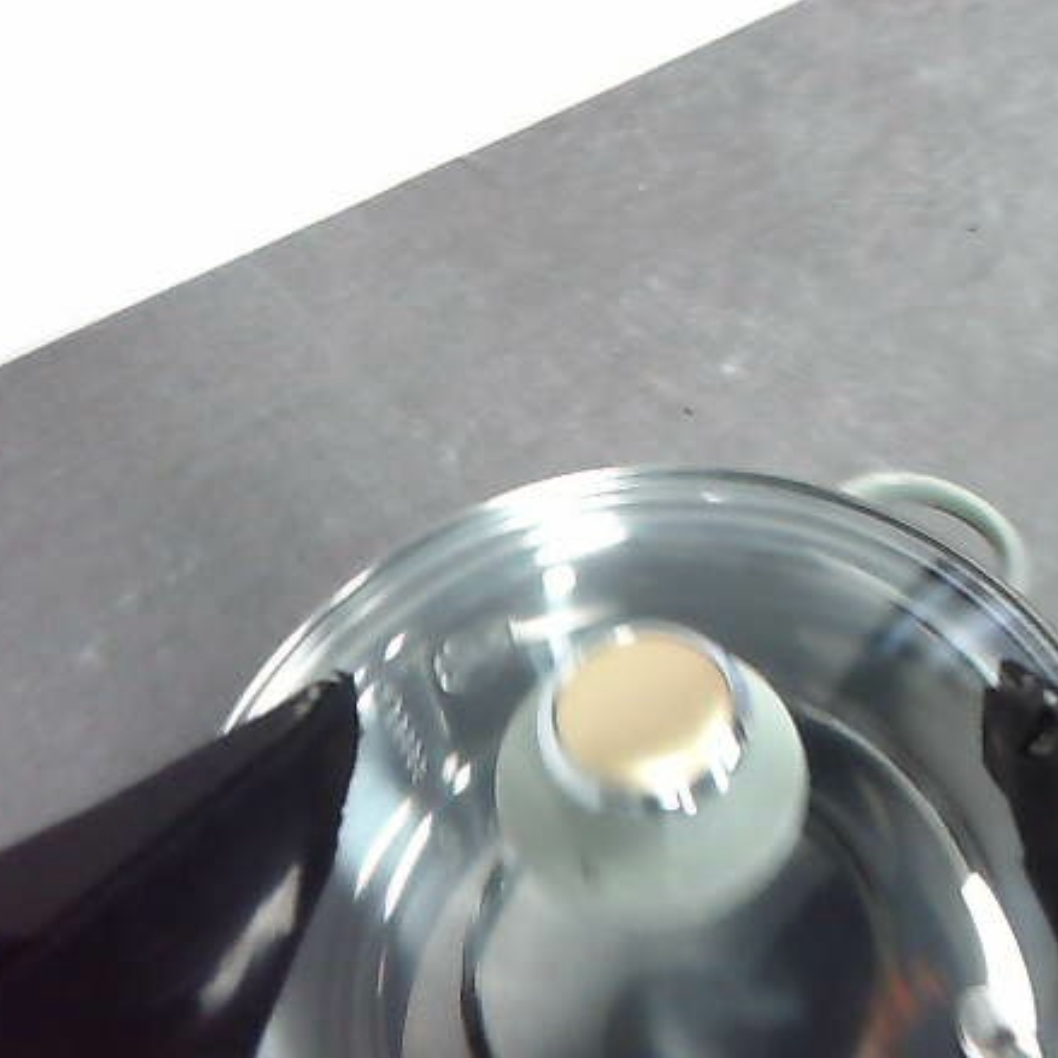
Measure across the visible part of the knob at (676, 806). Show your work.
Physical size: about 6.4 cm
Edges: (545, 685), (762, 886)
Apparent size = sqrt((762 - 545)^2 + (886 - 685)^2) = 296 px
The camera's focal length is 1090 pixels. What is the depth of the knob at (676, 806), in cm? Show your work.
Distance = focal length * physical size / apparent size = 1090 * 6.4 / 296 = 23.6 cm
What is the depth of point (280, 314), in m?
0.63
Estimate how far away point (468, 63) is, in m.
0.70
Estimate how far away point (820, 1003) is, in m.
0.34
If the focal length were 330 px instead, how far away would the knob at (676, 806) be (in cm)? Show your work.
Distance = focal length * physical size / apparent size = 330 * 6.4 / 296 = 7.1 cm
